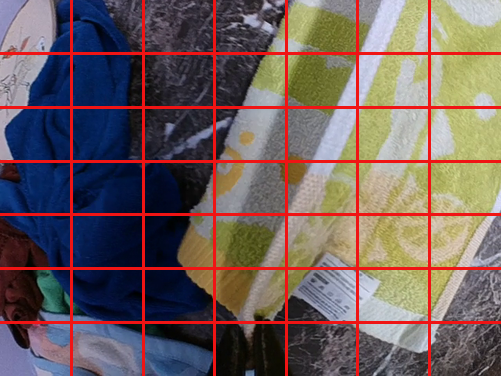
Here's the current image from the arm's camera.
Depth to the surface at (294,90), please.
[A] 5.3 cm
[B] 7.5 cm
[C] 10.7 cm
[C] 10.7 cm
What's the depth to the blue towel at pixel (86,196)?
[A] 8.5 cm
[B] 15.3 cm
[B] 15.3 cm
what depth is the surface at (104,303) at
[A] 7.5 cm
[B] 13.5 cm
[B] 13.5 cm
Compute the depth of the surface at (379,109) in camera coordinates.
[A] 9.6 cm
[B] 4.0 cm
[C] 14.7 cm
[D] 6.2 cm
[A] 9.6 cm
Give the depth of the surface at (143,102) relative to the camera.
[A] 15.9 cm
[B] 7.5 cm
[A] 15.9 cm
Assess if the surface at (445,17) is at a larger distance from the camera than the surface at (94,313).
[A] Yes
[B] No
[B] No
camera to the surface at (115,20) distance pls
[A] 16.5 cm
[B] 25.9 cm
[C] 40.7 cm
[A] 16.5 cm
